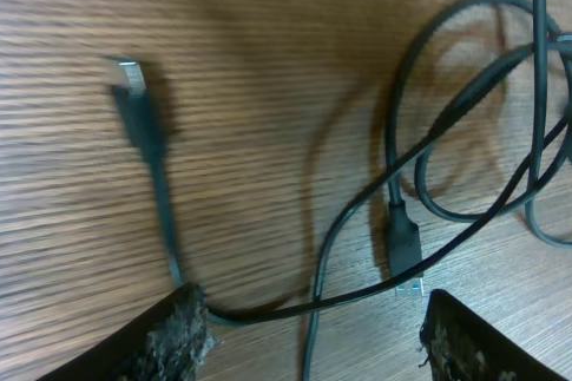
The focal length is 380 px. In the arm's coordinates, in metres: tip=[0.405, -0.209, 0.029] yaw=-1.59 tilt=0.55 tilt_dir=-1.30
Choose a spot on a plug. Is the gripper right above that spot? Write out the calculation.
Plug: pixel (402, 235)
Spot straight below the gripper: (255, 238)
Gap right in the picture ~ 0.062 m
Gap up in the picture ~ -0.012 m
Picture right, in the arm's axes = (cos(yaw), sin(yaw)) = (cos(-1.59), sin(-1.59)) = (-0.019, -1.000)
Picture up, in the arm's axes = (-sin(yaw), cos(yaw)) = (1.000, -0.019)
Move = gap right * picture right + gap up * picture up = 0.062 * (-0.019, -1.000) + (-0.012) * (1.000, -0.019) = (-0.013, -0.062) m
New position = tip + move = (0.405, -0.209) + (-0.013, -0.062) = (0.392, -0.271) m
Distance to move = sqrt((-0.013)**2 + (-0.062)**2) = 0.063 m
Lined up (within 0.02 m)? 0.063 >= 0.02, so no
